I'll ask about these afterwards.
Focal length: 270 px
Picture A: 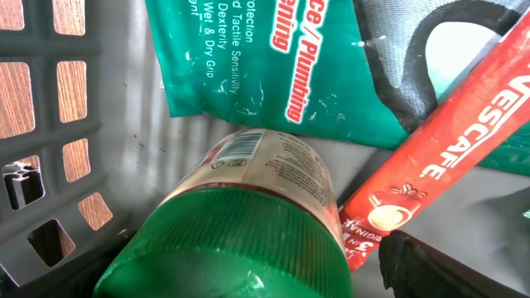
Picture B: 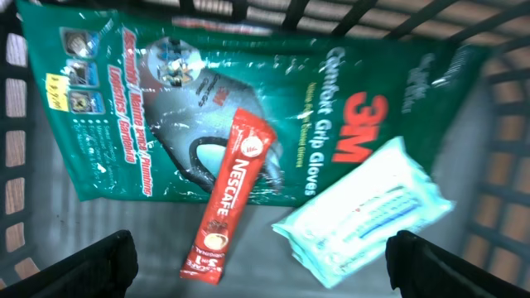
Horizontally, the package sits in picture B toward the right.
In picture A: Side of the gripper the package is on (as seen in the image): right
